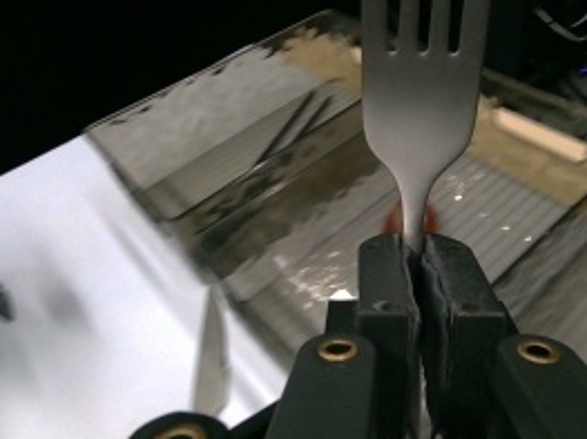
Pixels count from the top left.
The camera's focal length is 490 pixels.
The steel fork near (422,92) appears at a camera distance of 9cm.
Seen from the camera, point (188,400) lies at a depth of 32cm.
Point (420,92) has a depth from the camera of 9cm.
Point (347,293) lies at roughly 34cm from the camera.
